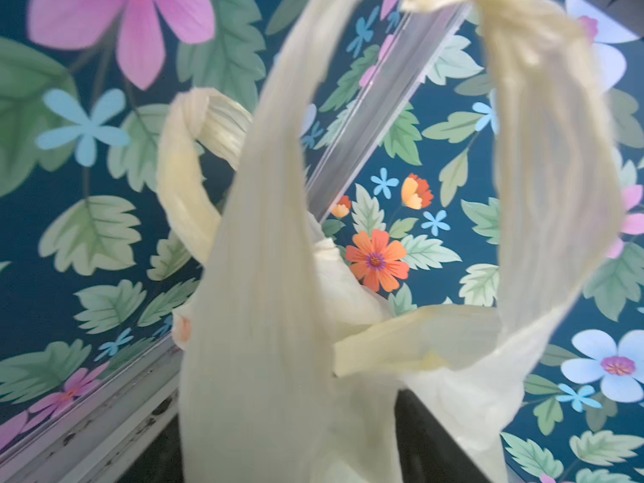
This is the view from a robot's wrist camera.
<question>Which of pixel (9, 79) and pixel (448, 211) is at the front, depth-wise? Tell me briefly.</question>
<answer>It looks like pixel (9, 79) is nearer.</answer>
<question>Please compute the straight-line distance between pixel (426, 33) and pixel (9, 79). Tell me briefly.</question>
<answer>They're about 11.2 in apart.</answer>
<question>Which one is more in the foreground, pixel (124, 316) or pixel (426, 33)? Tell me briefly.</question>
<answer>Pixel (124, 316) is nearer.</answer>
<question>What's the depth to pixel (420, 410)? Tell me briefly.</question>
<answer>Around 3.2 in.</answer>
